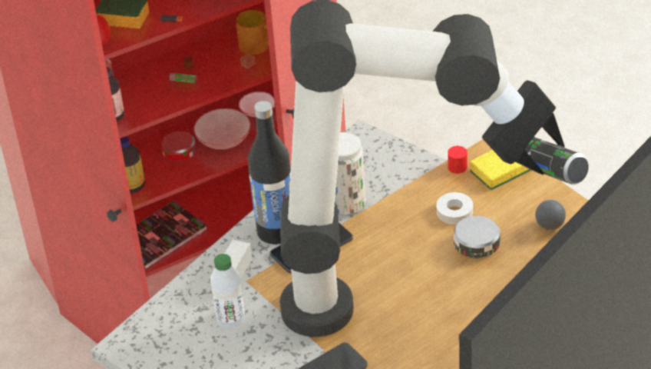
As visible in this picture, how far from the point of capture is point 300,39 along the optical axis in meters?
2.50

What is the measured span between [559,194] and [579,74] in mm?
1658

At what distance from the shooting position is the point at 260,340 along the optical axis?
2.90 m

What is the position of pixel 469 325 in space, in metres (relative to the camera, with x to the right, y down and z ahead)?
(0.188, 0.184, 2.148)

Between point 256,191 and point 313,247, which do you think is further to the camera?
point 256,191

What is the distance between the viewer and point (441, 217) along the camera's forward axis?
3091 mm

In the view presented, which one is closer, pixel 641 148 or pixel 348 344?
pixel 641 148

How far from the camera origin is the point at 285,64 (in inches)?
145.30

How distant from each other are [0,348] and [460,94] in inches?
74.80

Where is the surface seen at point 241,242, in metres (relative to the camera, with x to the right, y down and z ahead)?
(-0.154, 0.106, 3.026)

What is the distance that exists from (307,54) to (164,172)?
1.71m

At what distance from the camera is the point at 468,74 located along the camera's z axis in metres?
2.53

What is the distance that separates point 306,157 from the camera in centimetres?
265.5

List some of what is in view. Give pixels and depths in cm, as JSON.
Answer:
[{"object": "can", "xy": [559, 161], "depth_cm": 266.9}, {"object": "cylinder", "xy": [457, 159], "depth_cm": 316.9}]

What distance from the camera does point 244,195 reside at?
14.485 feet

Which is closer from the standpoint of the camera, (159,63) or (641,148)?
(641,148)

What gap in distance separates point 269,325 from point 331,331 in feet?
0.38

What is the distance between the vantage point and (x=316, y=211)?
8.955ft
